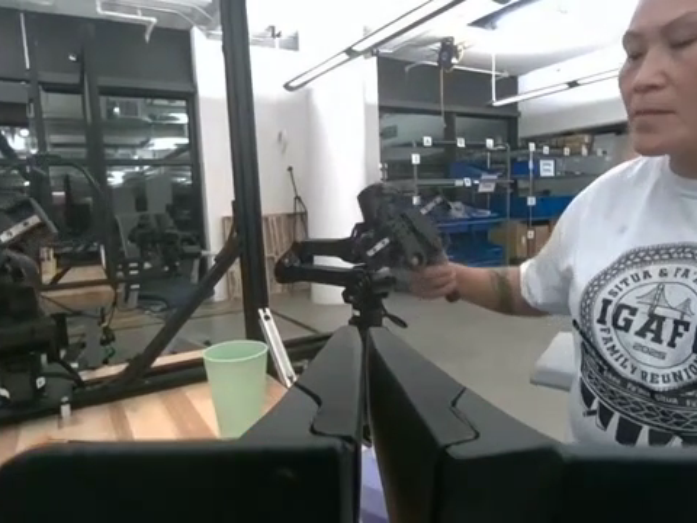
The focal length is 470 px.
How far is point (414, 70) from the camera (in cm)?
513.9
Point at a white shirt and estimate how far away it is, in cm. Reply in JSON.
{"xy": [662, 266], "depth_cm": 52.0}
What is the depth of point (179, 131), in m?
4.36
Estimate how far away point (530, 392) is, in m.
2.57
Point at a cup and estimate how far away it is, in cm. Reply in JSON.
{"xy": [246, 384], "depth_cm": 56.1}
